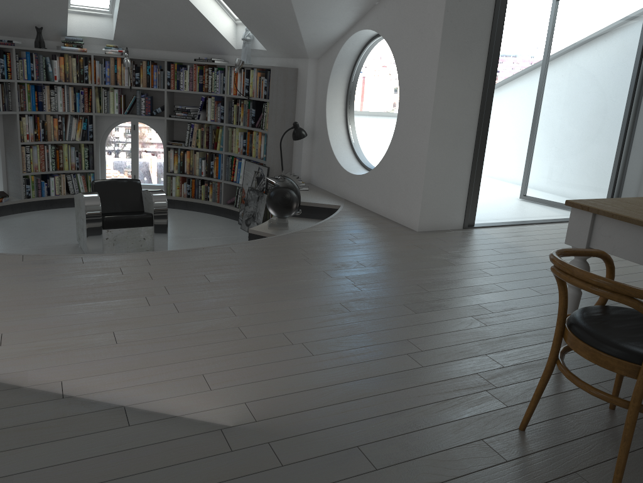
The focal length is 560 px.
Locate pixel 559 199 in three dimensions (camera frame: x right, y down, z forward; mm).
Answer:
(10986, -1184, 25660)

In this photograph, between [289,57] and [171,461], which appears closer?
[171,461]

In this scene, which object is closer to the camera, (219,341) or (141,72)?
(219,341)

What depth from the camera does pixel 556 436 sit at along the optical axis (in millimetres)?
2125

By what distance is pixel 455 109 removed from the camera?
482 centimetres

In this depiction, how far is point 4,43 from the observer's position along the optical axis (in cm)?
664

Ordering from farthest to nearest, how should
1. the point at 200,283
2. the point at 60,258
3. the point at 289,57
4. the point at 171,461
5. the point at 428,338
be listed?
1. the point at 289,57
2. the point at 60,258
3. the point at 200,283
4. the point at 428,338
5. the point at 171,461

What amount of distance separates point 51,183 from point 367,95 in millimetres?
26182

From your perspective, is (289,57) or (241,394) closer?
(241,394)

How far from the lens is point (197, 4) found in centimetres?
677

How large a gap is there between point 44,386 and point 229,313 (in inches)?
39.6

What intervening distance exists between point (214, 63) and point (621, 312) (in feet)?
20.7

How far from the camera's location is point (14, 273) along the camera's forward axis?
3307 millimetres

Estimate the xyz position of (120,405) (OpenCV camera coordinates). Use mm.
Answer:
(-761, 682, 2105)

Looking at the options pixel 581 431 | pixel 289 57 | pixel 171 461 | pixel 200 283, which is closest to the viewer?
pixel 171 461

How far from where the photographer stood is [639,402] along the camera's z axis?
1742 millimetres

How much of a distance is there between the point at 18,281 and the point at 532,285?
3241mm

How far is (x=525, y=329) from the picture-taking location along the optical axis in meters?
3.07

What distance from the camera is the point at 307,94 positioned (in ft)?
21.6

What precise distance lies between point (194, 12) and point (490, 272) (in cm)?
497

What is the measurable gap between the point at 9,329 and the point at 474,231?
3.87 metres

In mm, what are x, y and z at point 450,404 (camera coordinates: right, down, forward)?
(529, 736, 2281)

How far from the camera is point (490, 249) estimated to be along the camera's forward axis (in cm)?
458
